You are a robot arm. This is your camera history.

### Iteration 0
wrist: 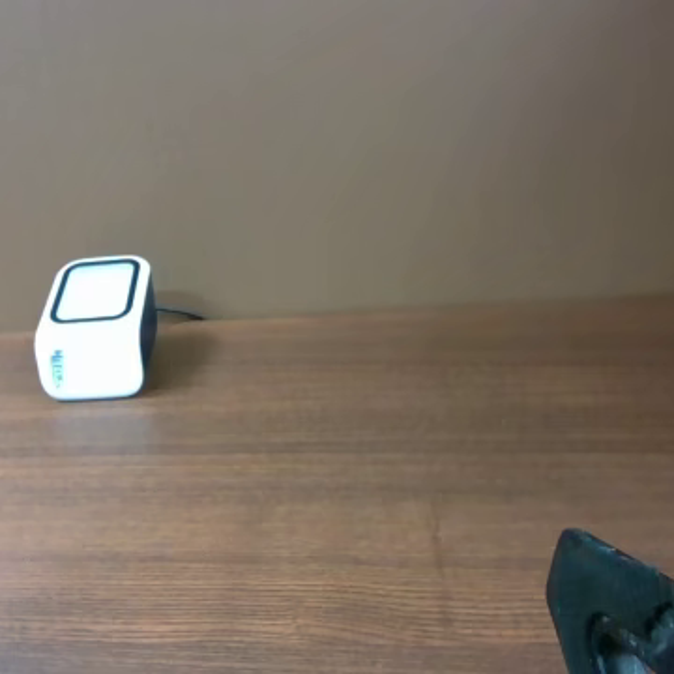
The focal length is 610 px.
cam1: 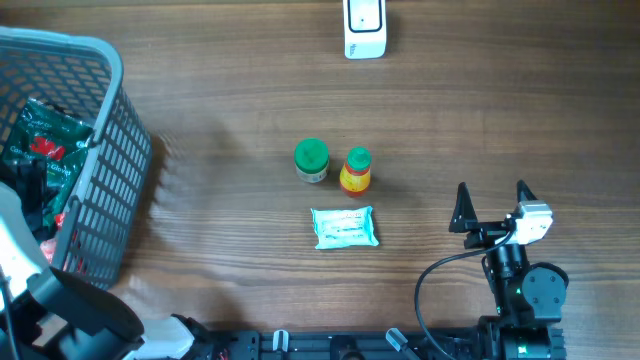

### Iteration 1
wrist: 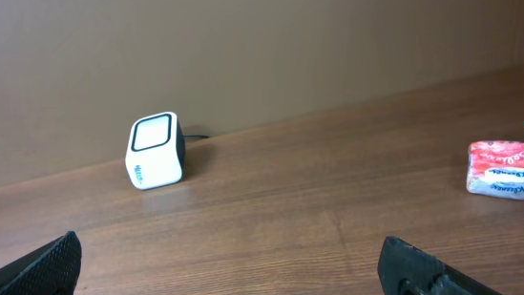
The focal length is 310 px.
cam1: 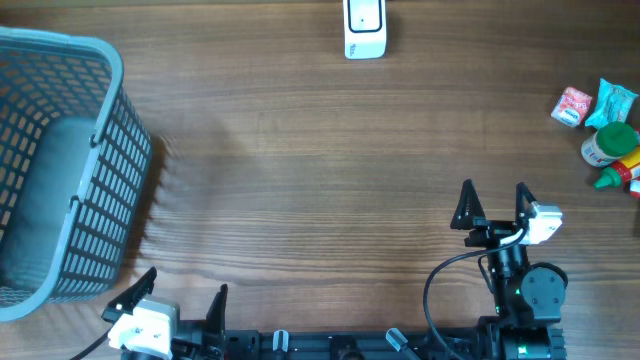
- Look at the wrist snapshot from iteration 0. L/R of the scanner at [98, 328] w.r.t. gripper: left
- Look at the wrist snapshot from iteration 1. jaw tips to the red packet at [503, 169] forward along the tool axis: 20.9 cm
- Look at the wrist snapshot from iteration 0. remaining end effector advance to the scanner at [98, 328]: 39.0 cm
